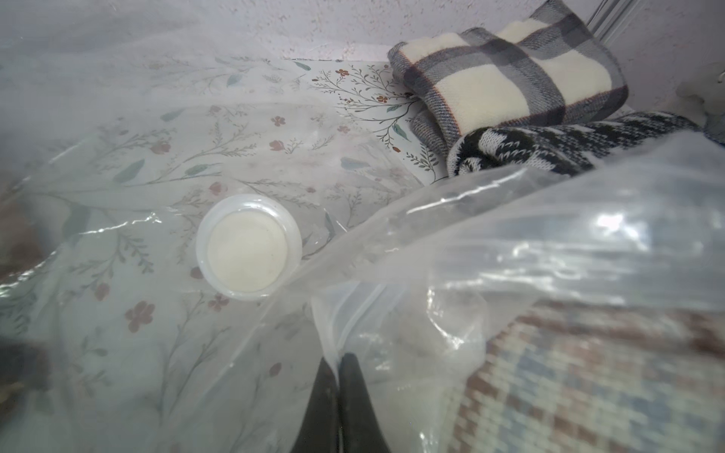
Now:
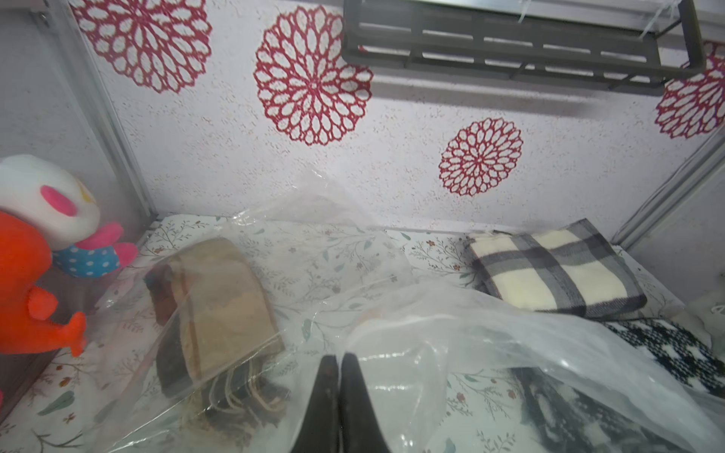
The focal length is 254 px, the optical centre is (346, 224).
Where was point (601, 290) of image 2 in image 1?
[582, 84]
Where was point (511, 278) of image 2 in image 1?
[464, 80]
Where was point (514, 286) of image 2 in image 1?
[469, 91]
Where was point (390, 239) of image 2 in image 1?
[275, 71]
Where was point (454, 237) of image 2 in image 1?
[377, 64]
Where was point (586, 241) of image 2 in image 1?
[558, 25]
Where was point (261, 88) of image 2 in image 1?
out of view
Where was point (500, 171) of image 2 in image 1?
out of view
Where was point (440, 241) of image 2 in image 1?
[357, 69]
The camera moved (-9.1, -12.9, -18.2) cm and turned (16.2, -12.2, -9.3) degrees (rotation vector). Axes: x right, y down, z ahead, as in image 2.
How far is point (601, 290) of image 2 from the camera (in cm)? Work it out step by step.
Match in image 1: (582, 84)
Lens distortion: small, but non-square pixels can throw off triangulation
Estimated depth: about 42.7 cm
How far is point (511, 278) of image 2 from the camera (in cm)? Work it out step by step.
Match in image 1: (464, 80)
Lens distortion: small, but non-square pixels can throw off triangulation
Estimated depth: about 44.0 cm
